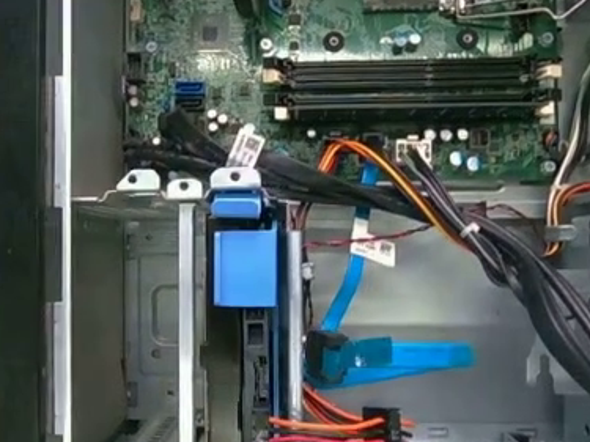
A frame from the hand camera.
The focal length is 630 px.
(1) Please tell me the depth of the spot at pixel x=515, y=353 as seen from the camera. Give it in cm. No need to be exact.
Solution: Estimated at 37 cm.
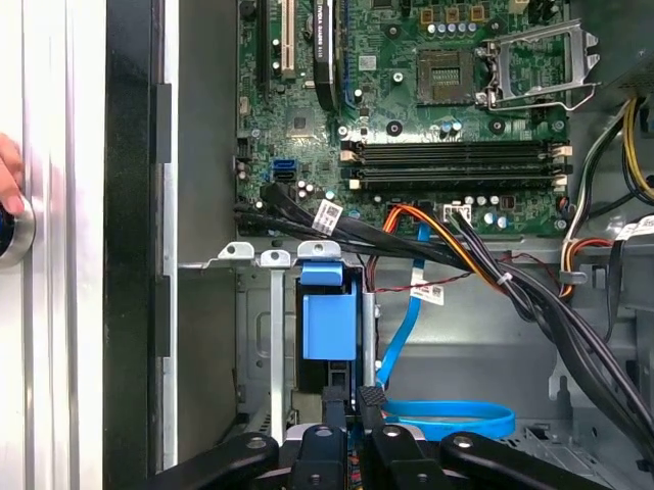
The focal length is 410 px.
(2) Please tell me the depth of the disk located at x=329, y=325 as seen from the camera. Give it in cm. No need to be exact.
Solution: Estimated at 16 cm.
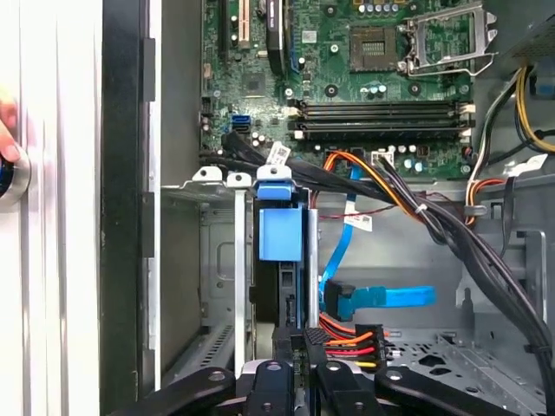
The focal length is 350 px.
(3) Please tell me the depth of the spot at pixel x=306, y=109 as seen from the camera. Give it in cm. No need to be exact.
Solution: Estimated at 31 cm.
